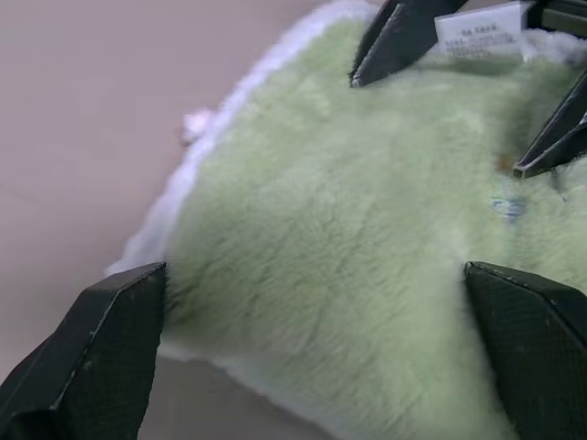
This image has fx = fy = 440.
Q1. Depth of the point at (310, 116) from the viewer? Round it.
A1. 13 centimeters, roughly.

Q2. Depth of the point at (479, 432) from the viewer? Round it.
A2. 8 centimeters, roughly.

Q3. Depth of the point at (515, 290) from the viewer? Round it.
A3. 8 centimeters, roughly.

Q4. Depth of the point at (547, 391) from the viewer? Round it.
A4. 7 centimeters, roughly.

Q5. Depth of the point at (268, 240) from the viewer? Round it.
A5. 10 centimeters, roughly.

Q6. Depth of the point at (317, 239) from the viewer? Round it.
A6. 10 centimeters, roughly.

